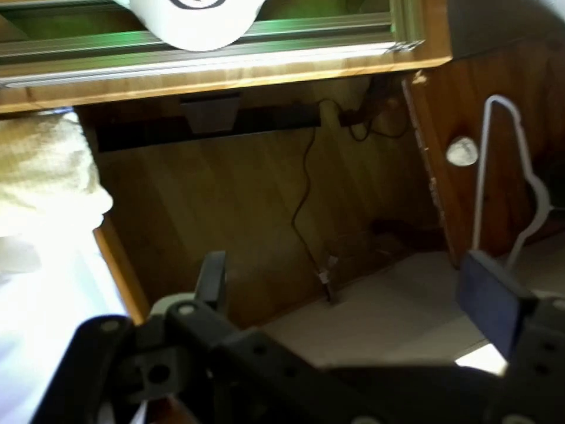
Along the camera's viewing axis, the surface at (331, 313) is 1.245 m out.
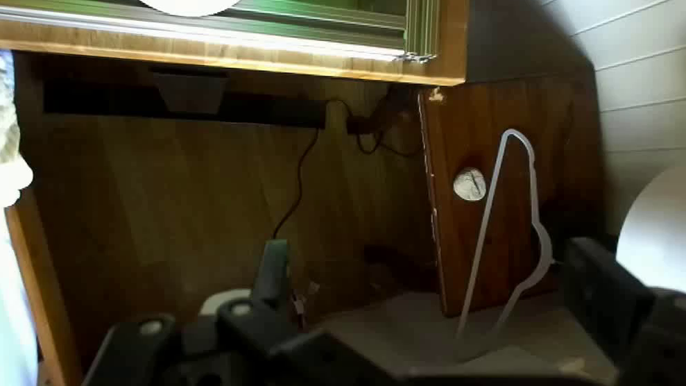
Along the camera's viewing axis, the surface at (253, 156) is 1.325 m out.
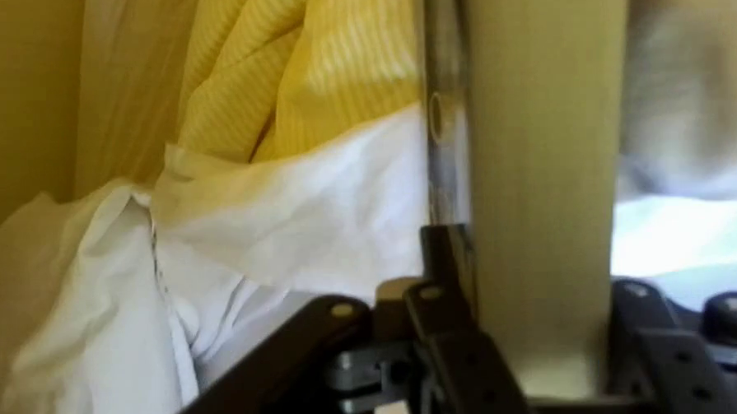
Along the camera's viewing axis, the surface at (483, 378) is 0.093 m out.
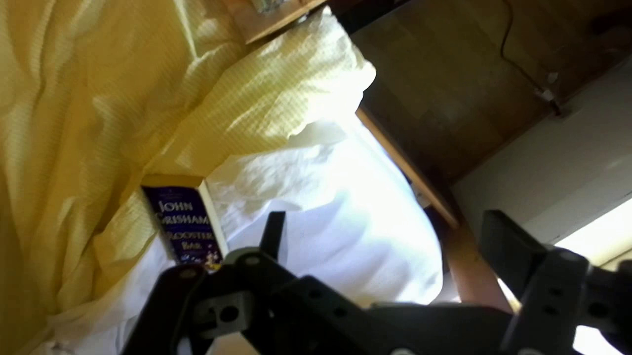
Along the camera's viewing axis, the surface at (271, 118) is 0.508 m out.
